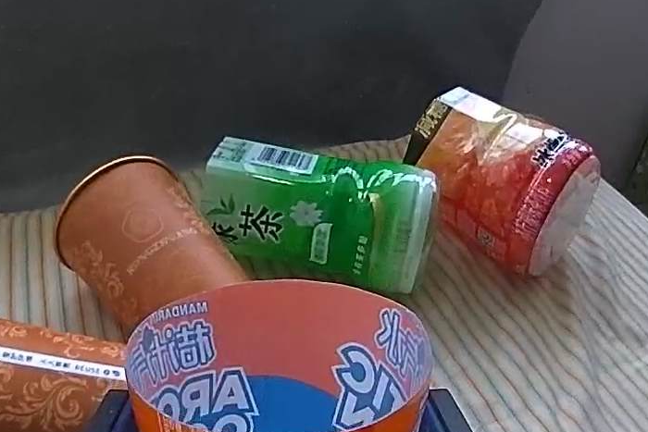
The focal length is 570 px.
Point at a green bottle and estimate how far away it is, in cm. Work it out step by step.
Pixel: (348, 221)
Edges: (203, 185), (431, 236)
Apparent size = √((431 - 203)² + (236 - 185)²) = 234 px
Actual size ≈ 11.7 cm
Depth = focal length · actual size / apparent size = 570 · 11.7 / 234 = 28.5 cm
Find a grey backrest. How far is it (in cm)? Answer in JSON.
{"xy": [24, 33], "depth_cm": 32.1}
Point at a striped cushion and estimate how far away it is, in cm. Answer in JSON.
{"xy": [616, 372], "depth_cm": 26.4}
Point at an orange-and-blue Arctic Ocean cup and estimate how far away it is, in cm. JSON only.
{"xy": [277, 401], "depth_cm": 10.8}
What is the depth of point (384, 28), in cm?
41.9
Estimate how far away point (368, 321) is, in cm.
12.3
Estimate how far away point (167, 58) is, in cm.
37.4
